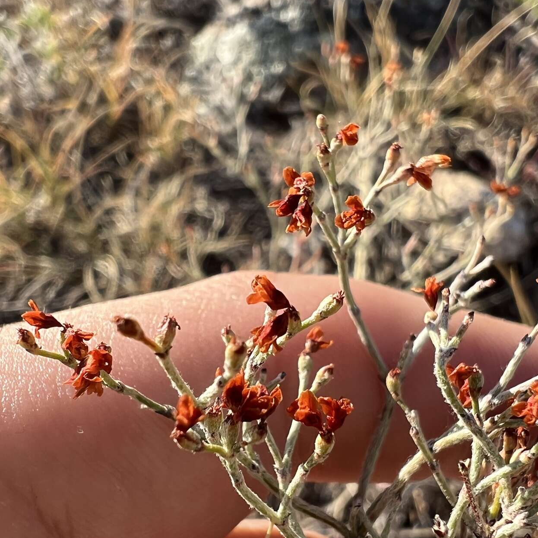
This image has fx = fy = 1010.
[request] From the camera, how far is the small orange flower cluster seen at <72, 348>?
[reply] 0.099 metres.
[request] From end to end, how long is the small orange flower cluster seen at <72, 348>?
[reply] 0.010 metres.
